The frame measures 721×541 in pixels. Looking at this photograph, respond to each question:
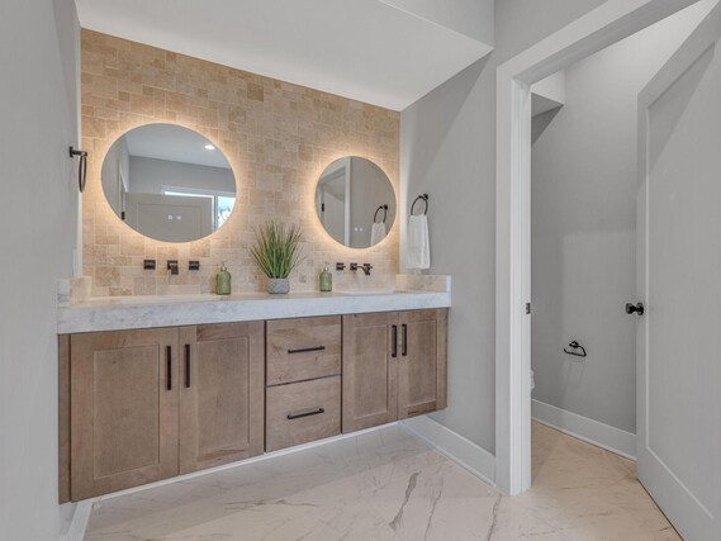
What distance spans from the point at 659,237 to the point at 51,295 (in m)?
2.46

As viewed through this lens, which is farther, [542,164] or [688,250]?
[542,164]

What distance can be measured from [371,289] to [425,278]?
0.42m

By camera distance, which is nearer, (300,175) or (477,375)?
(477,375)

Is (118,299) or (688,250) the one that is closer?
(688,250)

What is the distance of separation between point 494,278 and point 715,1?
1558mm

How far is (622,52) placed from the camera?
7.37ft

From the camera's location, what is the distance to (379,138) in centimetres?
280

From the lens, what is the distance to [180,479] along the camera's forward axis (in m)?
2.05

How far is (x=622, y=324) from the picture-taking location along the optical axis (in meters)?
2.22

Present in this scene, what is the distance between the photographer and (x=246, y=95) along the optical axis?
2341mm

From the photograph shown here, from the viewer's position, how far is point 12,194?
0.91 m

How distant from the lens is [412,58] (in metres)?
2.10

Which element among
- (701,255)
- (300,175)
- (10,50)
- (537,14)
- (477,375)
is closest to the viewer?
(10,50)

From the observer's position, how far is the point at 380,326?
2.10 meters

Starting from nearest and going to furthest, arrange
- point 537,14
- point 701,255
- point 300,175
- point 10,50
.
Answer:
point 10,50 → point 701,255 → point 537,14 → point 300,175

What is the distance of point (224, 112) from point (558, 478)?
2771mm

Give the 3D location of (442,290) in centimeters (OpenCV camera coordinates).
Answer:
(51, 13, 233)

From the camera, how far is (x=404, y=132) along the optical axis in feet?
9.20

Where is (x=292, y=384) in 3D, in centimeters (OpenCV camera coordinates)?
(-33, 55, 184)

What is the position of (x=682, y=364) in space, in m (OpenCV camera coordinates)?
(1.33, 0.39, 1.51)

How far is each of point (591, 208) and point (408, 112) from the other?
1.41 m

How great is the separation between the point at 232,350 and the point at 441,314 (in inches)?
48.0
